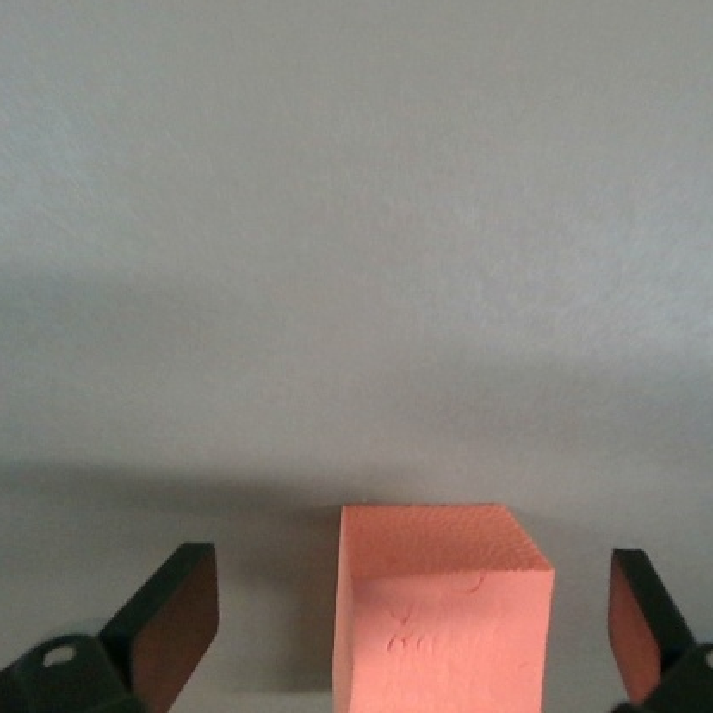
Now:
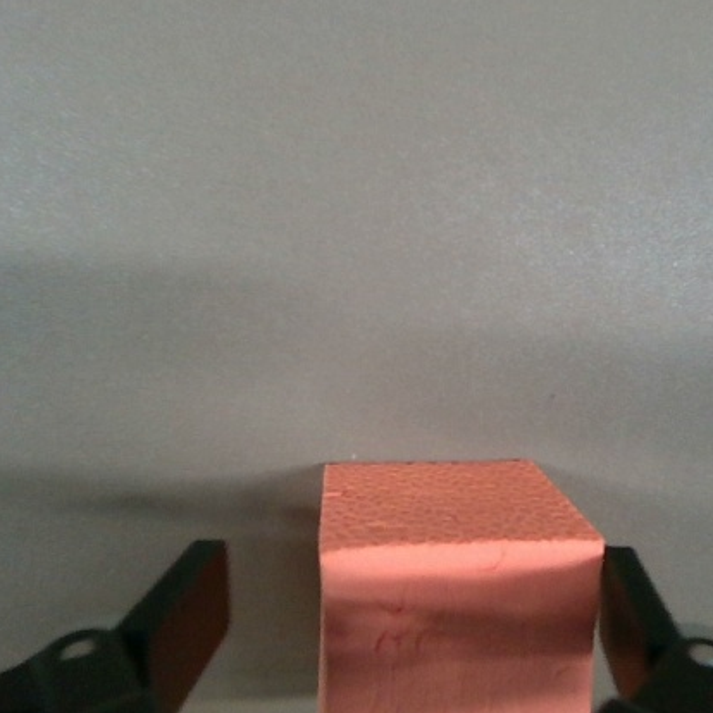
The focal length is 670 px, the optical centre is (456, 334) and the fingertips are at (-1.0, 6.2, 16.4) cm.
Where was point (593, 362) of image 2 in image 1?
[566, 395]
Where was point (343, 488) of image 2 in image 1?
[358, 525]
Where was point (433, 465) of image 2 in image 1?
[426, 508]
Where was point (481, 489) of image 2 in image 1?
[464, 528]
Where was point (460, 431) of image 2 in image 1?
[442, 471]
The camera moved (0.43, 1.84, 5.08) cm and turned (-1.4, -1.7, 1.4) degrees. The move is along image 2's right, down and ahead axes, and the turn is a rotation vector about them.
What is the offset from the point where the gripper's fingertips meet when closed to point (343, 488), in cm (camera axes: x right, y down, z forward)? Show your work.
Match in image 1: (358, 525)
Lens distortion: small
Without the rotation = (358, 525) rotated by (1.4, 1.7, -1.4) degrees = (383, 509)
Shift in x = 383 - 343 = 40 px
Pixels from centre = 383 - 456 = -73 px
Depth = (focal length × move right - pixels from centre × move ahead) / shift = (670 × 0.43 - (-73) × 5.08) / 40 = (288.1 - (-370.84)) / 40 = 658.94 / 40 = 16.5 cm
Right of the camera = (x - centre x) × depth / focal length = (343 - 456) × 16.5 / 670 = -2.8 cm
Down from the camera = (y - centre y) × depth / focal length = (488 - 334) × 16.5 / 670 = 3.8 cm
From the fingertips = (right, down, depth) - fingertips = (-2.8, 3.8, 16.5) - (-1.0, 6.2, 16.4) = (-1.8, -2.4, 0.1) cm
Between the fingers? no
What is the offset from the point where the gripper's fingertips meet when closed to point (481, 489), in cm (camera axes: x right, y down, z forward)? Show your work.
Match in image 1: (464, 528)
Lens distortion: small
Without the rotation = (464, 528) rotated by (1.4, 1.7, -1.4) degrees = (488, 510)
Shift in y = 510 - 489 = 21 px
Pixels from centre = 510 - 334 = 176 px
Depth = (focal length × move down - pixels from centre × move ahead) / shift = (670 × 1.84 - 176 × 5.08) / 21 = (1232.8 - 894.08) / 21 = 338.72 / 21 = 16.1 cm
Right of the camera = (x - centre x) × depth / focal length = (481 - 456) × 16.1 / 670 = 0.6 cm
Down from the camera = (y - centre y) × depth / focal length = (489 - 334) × 16.1 / 670 = 3.7 cm
From the fingertips = (right, down, depth) - fingertips = (0.6, 3.7, 16.1) - (-1.0, 6.2, 16.4) = (1.6, -2.5, -0.3) cm
Between the fingers? no
